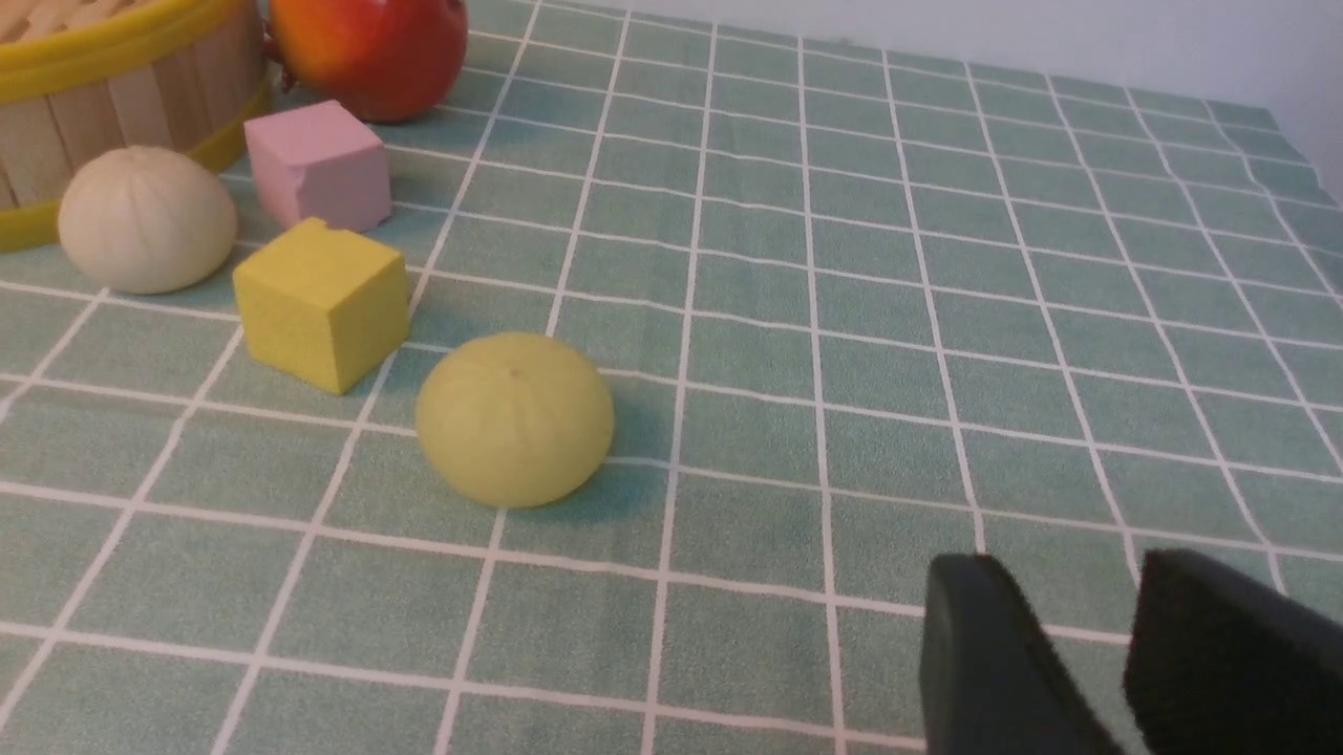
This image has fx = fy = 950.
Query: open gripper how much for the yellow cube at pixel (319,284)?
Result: around 5 cm
